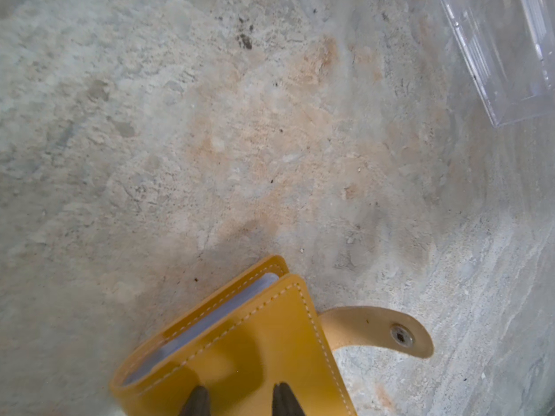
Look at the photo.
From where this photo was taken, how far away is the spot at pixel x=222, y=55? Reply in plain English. Depth: 4.4 in.
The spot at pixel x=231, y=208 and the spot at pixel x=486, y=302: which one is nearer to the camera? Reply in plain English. Going with the spot at pixel x=231, y=208.
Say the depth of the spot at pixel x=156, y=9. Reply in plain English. 3.8 in from the camera.
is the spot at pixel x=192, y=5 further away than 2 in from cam yes
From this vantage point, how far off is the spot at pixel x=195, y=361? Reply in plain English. Roughly 3.3 in from the viewpoint.
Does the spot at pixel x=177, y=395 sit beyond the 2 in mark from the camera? yes
